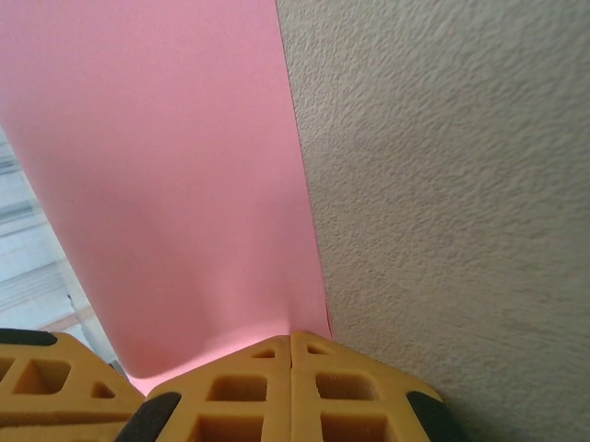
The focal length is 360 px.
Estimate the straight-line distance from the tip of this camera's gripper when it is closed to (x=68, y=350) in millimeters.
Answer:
60

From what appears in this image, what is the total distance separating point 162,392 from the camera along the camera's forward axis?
0.208 feet

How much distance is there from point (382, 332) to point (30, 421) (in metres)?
0.076

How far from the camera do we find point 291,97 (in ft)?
0.207

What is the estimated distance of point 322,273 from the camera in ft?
0.242

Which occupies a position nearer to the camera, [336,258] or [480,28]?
[480,28]

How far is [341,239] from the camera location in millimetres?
65

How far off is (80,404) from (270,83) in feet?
0.264

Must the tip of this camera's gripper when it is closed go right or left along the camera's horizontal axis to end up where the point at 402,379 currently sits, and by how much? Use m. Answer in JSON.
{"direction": "right", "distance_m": 0.020}

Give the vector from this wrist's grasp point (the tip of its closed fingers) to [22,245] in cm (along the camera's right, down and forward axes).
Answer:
(-44.3, 1.0, 49.4)

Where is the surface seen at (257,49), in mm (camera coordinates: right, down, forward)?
(-6, -29, 63)

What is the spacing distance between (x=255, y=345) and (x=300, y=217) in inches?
1.27

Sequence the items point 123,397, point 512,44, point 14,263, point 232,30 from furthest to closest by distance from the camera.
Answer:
point 14,263 → point 123,397 → point 232,30 → point 512,44

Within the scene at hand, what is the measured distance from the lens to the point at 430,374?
6.1 centimetres

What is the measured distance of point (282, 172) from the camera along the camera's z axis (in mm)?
71

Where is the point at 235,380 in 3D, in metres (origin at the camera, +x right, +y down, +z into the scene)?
(-0.011, 0.032, 0.072)

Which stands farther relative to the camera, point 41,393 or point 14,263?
point 14,263

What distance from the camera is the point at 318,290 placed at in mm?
77

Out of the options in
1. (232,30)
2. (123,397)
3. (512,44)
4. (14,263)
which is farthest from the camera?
(14,263)

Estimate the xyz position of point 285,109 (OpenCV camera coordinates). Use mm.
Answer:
(-1, -20, 65)

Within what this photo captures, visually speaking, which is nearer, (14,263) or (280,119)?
(280,119)

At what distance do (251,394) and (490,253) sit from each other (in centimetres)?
5.2

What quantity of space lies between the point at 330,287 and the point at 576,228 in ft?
0.142

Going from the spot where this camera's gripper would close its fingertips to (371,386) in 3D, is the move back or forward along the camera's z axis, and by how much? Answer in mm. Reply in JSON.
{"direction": "back", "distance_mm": 24}

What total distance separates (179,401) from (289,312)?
32 millimetres

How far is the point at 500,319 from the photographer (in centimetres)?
4.8

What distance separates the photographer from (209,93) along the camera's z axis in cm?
7.3
